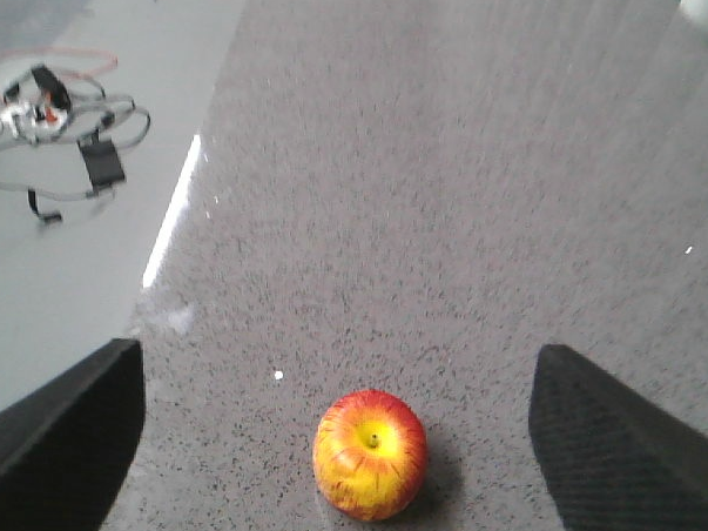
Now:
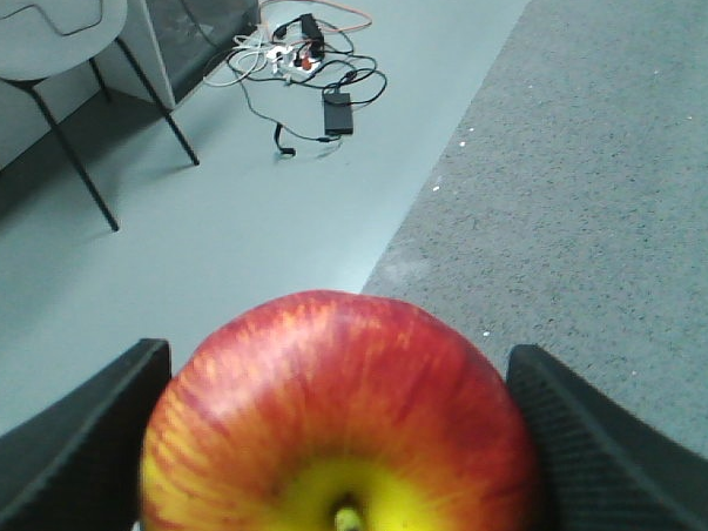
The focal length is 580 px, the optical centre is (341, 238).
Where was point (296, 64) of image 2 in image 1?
[39, 122]
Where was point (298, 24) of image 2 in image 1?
[32, 78]
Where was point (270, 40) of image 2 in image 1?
[2, 103]
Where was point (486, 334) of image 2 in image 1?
[279, 375]
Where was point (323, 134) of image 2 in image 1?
[90, 189]
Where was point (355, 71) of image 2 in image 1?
[111, 115]
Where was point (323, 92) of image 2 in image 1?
[79, 145]
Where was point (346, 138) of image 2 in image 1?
[120, 186]
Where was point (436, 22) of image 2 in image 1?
[187, 49]
